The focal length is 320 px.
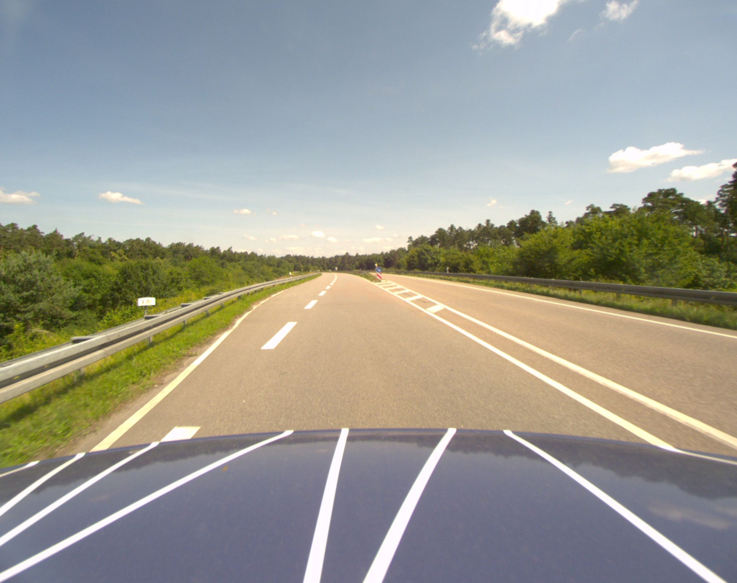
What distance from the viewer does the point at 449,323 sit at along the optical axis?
9.39m

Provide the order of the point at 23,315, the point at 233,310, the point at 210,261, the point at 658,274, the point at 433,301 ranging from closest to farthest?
the point at 233,310 < the point at 433,301 < the point at 658,274 < the point at 23,315 < the point at 210,261

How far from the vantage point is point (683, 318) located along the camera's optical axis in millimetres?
8959

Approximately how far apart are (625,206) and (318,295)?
83.6m

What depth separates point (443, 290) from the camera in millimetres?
20453

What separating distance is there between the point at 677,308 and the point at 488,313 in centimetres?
478

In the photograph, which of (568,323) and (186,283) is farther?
(186,283)

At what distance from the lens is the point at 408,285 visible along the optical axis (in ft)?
87.3

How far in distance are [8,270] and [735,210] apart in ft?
293

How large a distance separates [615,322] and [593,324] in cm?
73

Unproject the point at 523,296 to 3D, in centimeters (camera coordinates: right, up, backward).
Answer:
(734, -20, -1587)

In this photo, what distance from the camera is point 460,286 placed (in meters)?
24.0

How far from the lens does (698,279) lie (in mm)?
17878

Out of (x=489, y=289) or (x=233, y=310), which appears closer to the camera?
(x=233, y=310)

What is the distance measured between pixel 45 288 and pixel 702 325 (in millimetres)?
35227

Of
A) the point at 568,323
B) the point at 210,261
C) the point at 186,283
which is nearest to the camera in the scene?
the point at 568,323

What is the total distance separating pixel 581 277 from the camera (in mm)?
23974

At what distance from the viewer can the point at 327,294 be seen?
64.4 feet

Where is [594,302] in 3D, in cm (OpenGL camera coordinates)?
(828, -35, -1245)

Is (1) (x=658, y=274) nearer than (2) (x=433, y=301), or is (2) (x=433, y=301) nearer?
(2) (x=433, y=301)

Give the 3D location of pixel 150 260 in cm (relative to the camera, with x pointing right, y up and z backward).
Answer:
(-2716, 378, -3712)

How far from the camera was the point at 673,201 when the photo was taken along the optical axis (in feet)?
211

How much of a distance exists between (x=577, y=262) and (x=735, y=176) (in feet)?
168
